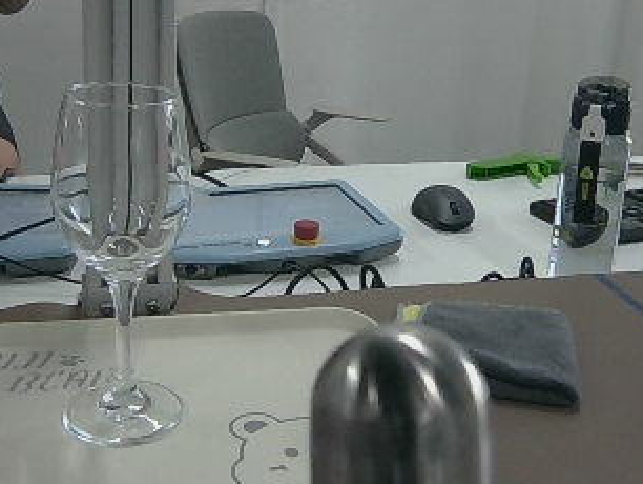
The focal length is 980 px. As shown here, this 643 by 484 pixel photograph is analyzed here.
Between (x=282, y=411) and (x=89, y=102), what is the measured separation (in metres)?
0.219

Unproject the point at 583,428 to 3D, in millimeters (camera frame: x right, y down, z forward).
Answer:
(161, 114, 610)

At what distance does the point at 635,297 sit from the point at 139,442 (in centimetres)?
44.4

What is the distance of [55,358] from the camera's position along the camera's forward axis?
2.142 ft

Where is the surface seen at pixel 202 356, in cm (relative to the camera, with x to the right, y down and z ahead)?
(-8.0, 7.7, 66.7)

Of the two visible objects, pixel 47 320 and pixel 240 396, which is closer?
pixel 240 396

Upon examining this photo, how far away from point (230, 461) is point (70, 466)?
0.086 meters

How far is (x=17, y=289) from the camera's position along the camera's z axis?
1.014 m

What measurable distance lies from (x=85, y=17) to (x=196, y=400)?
263mm

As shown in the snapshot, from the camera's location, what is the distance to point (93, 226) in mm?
527

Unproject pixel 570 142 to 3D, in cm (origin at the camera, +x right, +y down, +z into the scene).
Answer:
(25.9, -10.4, 100.9)

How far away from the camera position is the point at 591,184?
100.1 cm

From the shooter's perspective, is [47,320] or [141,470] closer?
[141,470]

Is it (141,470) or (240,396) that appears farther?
(240,396)

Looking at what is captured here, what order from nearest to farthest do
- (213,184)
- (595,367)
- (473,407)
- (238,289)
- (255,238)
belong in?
(473,407) < (595,367) < (238,289) < (255,238) < (213,184)

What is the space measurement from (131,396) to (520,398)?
0.246 metres

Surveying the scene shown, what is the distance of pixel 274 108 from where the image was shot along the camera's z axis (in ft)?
7.840

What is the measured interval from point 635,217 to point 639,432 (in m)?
0.720

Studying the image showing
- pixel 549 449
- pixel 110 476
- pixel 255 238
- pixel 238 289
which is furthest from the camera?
pixel 255 238

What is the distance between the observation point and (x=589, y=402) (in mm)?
642

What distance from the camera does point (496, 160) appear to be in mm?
1517

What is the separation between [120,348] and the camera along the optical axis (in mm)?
572

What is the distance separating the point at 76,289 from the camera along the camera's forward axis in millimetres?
1029
